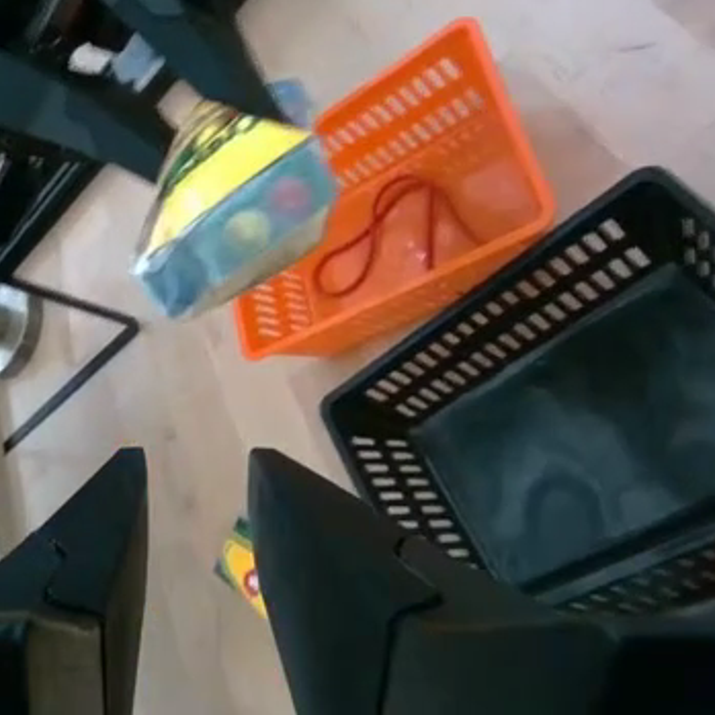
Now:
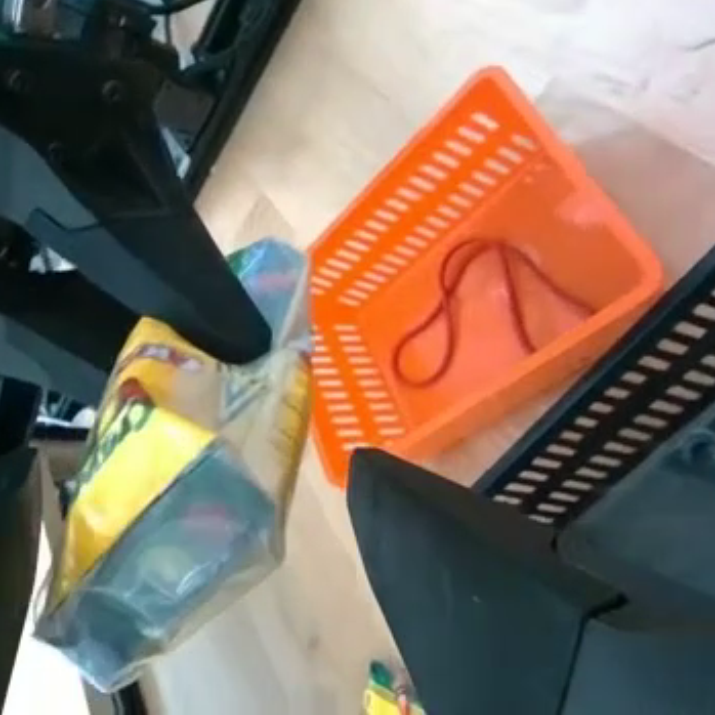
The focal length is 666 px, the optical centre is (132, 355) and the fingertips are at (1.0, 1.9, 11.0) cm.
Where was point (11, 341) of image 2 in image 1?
[67, 109]
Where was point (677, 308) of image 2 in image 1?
[552, 246]
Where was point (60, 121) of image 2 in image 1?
out of view
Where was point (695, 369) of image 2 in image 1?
[555, 301]
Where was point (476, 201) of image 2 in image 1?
[421, 143]
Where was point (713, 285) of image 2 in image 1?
[585, 231]
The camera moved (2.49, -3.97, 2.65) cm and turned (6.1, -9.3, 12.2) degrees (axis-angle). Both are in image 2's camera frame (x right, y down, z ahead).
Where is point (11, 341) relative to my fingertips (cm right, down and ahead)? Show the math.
In image 1: (67, 109)
Lens distortion: small
Corrected for the turn = (67, 109) rotated by (-6.1, 9.3, -12.2) degrees = (134, 195)
Parallax in y = 195 − 341 = -146 px
Pixels from centre = 195 − 355 = -160 px
Depth = (focal length × move down − pixels from centre × move ahead) ÷ parallax = (666 × (-3.97) − (-160) × 2.65) ÷ (-146) = (-2644.02 − (-424)) ÷ (-146) = -2220.02 ÷ (-146) = 15.2 cm
Right of the camera = (x − centre x) × depth ÷ focal length = (11 − 132) × 15.2 ÷ 666 = -2.8 cm
Down from the camera = (y − centre y) × depth ÷ focal length = (341 − 355) × 15.2 ÷ 666 = -0.3 cm
From the fingertips = (right, down, depth) − fingertips = (-2.8, -0.3, 15.2) − (1.0, 1.9, 11.0) = (-3.8, -2.2, 4.2) cm
Between the fingers? no
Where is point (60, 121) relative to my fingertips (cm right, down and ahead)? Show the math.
In image 1: out of view, so can't triangulate
Estimated depth ≈ 13.4 cm
Right of the camera = (x − centre x) × depth ÷ focal length = (60 − 132) × 13.4 ÷ 666 = -1.4 cm
Down from the camera = (y − centre y) × depth ÷ focal length = (121 − 355) × 13.4 ÷ 666 = -4.7 cm
From the fingertips = (right, down, depth) − fingertips = (-1.4, -4.7, 13.4) − (1.0, 1.9, 11.0) = (-2.4, -6.6, 2.4) cm
Between the fingers? no
